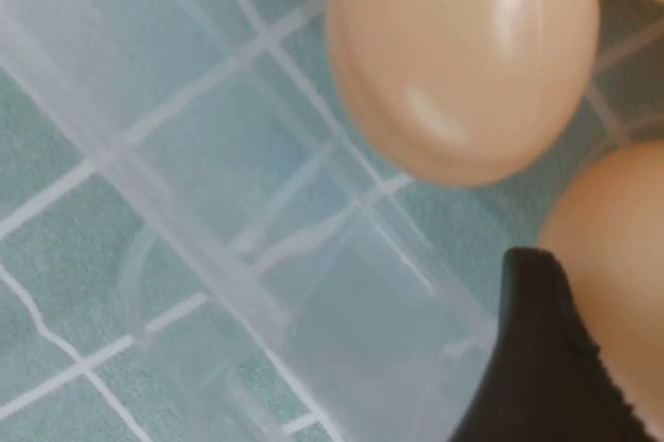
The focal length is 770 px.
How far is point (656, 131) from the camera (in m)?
0.141
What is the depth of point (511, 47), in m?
0.107
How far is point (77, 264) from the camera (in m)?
0.184
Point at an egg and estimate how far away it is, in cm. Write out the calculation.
Location: (463, 12)
Edge pixels: (326, 16), (598, 16)
Apparent span = 598 - 326 = 272 px
Physical span ≈ 4.0 cm
Distance from the camera = focal length × physical span / apparent span = 770 × 4.0 / 272 = 11.3 cm
